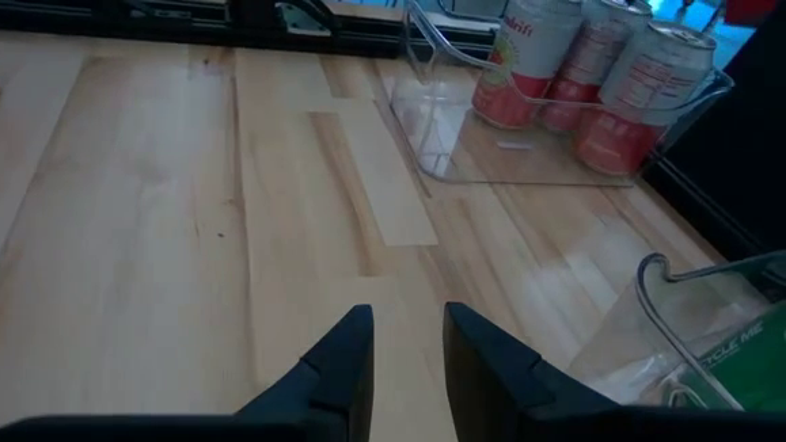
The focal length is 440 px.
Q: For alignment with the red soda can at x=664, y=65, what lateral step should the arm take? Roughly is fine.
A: 23 centimeters to the right
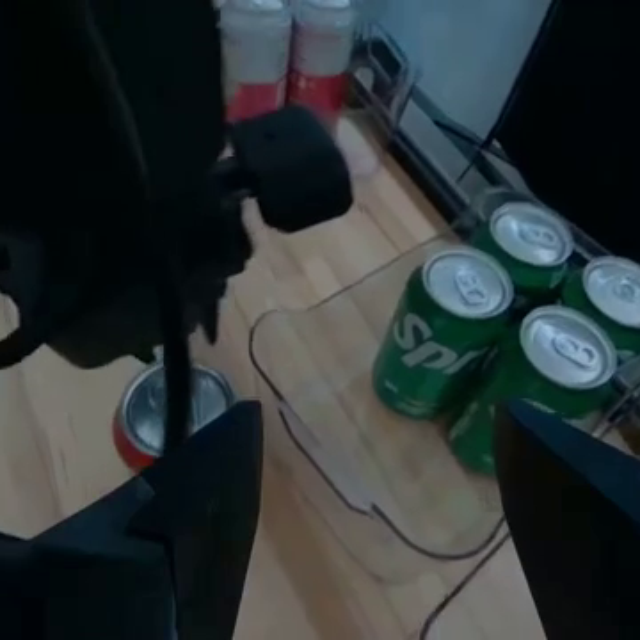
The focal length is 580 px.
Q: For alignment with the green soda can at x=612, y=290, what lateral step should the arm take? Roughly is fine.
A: 17 centimeters to the right
